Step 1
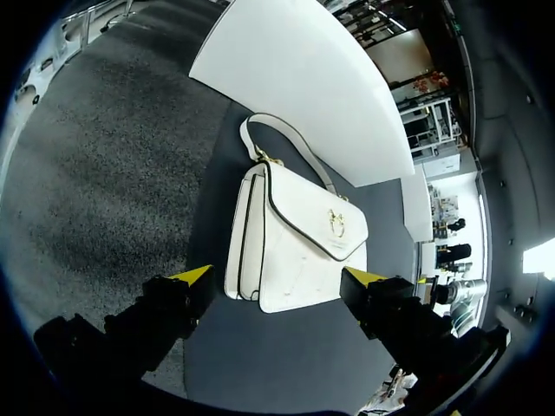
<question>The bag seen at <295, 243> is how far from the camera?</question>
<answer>0.158 m.</answer>
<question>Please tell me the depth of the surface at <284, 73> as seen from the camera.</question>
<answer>0.161 m.</answer>
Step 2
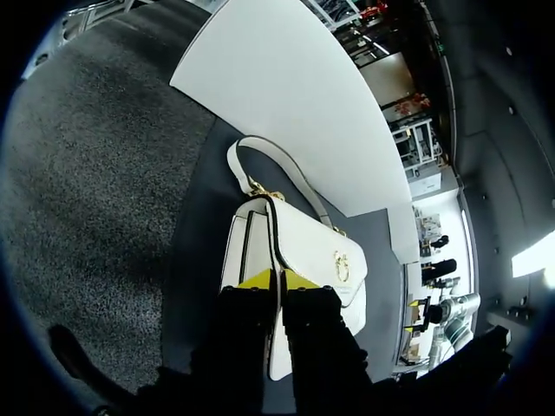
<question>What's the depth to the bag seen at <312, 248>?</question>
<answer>0.145 m.</answer>
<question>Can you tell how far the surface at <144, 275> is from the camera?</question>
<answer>0.099 m.</answer>
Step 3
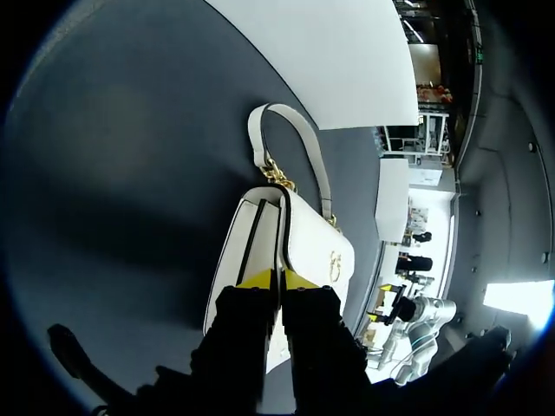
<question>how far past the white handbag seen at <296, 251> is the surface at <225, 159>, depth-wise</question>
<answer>0.021 m.</answer>
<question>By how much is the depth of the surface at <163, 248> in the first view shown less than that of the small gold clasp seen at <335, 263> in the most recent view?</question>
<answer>0.035 m.</answer>
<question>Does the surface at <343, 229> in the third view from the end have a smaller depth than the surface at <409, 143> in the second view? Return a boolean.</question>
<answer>True</answer>
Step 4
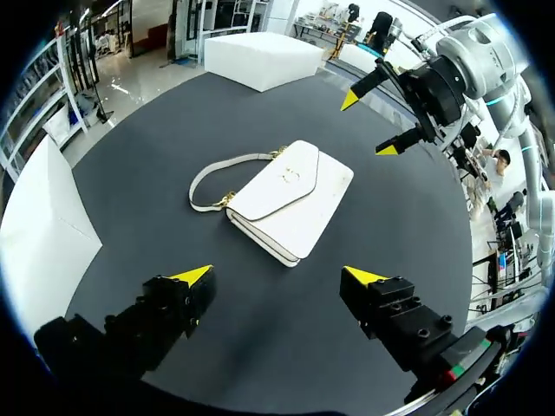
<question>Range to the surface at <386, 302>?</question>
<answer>0.062 m.</answer>
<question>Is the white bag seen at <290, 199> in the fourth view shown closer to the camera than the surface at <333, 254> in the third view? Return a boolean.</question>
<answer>False</answer>
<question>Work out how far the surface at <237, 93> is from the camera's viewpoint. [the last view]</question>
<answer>0.486 m.</answer>
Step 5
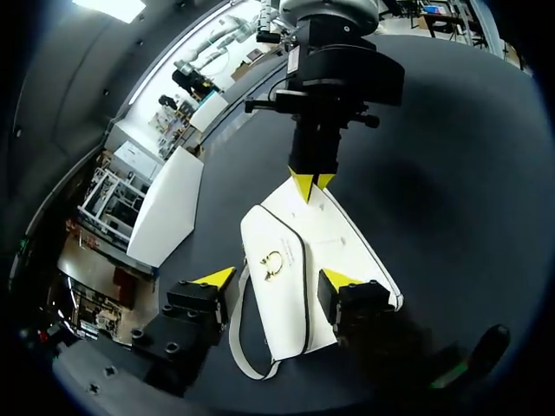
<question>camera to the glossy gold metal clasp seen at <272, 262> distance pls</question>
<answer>0.192 m.</answer>
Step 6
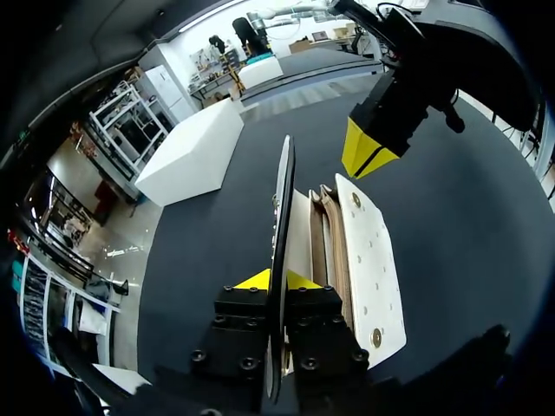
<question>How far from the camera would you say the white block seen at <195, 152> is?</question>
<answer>0.432 m.</answer>
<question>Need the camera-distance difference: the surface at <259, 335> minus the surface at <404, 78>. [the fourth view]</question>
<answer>0.068 m.</answer>
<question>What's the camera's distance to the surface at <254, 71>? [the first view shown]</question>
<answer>0.163 m.</answer>
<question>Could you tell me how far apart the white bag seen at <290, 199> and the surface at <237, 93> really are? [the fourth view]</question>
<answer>0.432 m.</answer>
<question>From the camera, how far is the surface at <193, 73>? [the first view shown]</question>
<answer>0.166 m.</answer>
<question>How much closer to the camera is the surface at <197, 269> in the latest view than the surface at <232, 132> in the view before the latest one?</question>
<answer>0.365 m.</answer>
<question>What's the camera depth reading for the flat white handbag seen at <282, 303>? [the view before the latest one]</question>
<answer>0.159 m.</answer>
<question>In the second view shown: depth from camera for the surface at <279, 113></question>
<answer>0.172 m.</answer>
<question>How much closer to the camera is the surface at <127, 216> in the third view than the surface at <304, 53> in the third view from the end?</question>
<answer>0.409 m.</answer>
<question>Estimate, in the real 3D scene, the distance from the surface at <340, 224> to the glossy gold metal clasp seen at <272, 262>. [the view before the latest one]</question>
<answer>0.082 m.</answer>
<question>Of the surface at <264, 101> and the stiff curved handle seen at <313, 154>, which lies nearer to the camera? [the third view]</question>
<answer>The surface at <264, 101>.</answer>
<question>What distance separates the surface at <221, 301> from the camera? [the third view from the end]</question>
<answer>0.236 m.</answer>
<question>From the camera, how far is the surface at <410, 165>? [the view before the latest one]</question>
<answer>0.194 m.</answer>
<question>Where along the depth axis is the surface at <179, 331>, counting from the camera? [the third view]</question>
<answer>0.112 m.</answer>
